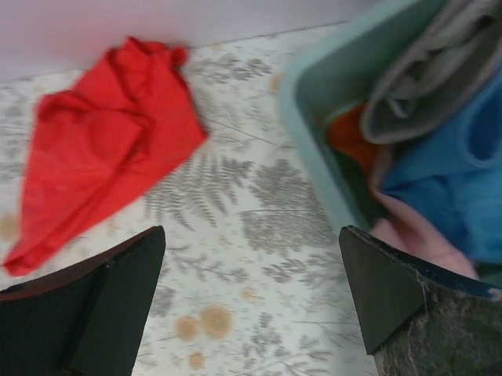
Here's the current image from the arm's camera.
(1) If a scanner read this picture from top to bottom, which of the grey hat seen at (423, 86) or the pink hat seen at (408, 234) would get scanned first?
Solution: the grey hat
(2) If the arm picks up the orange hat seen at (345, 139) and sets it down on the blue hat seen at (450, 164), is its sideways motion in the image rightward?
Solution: yes
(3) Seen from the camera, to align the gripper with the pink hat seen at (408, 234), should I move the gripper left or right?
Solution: right
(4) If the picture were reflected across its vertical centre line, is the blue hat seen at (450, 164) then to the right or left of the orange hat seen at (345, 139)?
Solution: left
